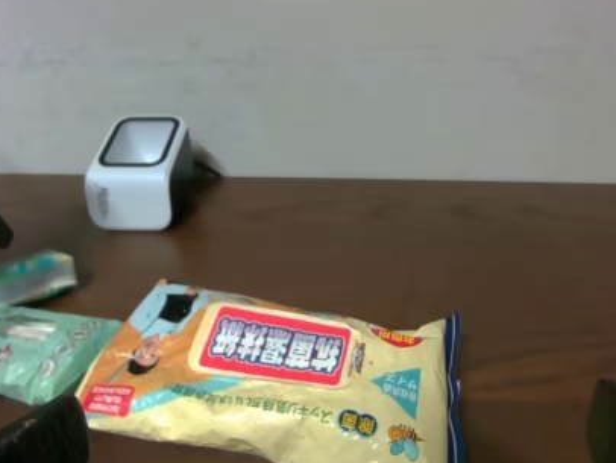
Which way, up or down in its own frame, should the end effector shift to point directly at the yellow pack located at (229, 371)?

Down

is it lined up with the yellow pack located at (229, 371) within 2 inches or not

Nope

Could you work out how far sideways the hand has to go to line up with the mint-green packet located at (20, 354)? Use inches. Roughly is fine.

8 inches to the left

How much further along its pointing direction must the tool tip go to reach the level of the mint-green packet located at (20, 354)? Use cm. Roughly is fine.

18 centimeters

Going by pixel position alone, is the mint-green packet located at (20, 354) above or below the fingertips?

Above

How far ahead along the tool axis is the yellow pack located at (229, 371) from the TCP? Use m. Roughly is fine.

0.15 meters

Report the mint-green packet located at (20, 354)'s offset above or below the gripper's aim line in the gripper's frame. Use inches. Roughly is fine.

4 inches down

